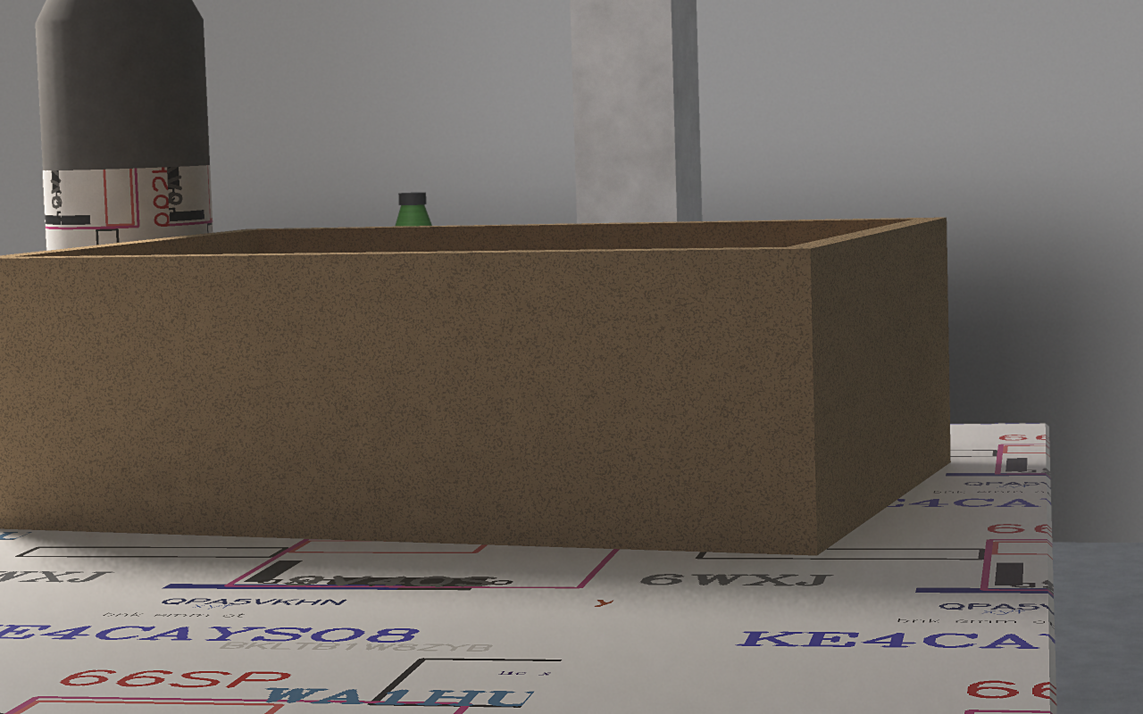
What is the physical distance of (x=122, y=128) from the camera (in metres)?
1.26

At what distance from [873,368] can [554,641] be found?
282mm

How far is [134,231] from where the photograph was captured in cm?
126.2

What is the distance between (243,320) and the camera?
1.03m

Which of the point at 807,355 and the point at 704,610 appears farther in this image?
the point at 807,355

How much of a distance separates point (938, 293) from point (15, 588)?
468 mm

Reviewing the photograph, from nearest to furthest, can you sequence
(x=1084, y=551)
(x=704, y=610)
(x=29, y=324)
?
(x=704, y=610) < (x=29, y=324) < (x=1084, y=551)

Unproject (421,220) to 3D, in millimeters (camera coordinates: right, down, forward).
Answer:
(-162, -148, 2639)

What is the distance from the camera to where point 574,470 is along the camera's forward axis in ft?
3.23

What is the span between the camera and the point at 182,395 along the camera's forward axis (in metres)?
1.04

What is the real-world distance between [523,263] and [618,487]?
0.10m

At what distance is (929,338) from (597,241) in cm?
18.4

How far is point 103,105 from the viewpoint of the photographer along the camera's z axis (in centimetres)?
125.5

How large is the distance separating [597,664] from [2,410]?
405mm

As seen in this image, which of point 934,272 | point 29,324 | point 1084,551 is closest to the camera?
point 29,324

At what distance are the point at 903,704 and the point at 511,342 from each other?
323 millimetres

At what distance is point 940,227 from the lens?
116.9cm

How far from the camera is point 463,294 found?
99.2 centimetres

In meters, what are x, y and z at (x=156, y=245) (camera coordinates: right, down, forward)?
(-0.204, -0.055, 1.198)

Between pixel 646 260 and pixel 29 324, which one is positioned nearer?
pixel 646 260

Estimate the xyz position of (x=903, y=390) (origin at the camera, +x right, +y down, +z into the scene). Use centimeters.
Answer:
(14.9, 1.5, 109.4)

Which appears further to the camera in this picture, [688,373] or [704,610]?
[688,373]

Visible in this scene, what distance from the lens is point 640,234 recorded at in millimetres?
1224
